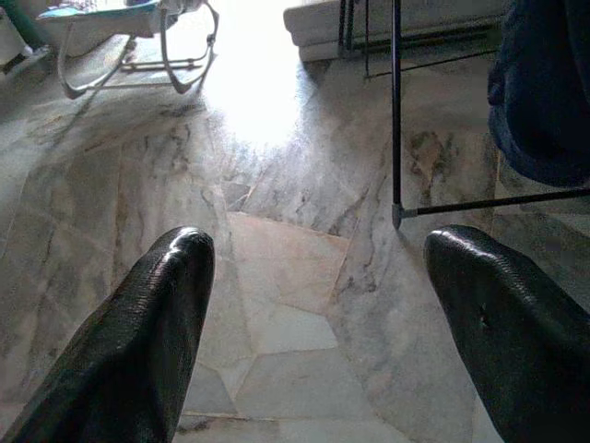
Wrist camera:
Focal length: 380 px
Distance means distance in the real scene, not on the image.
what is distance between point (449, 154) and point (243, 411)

Just about 82.0 centimeters.

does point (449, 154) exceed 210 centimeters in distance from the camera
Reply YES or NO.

NO

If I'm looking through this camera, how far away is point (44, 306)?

87.7 centimeters, roughly.

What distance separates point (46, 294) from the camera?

Roughly 89.6 centimeters.

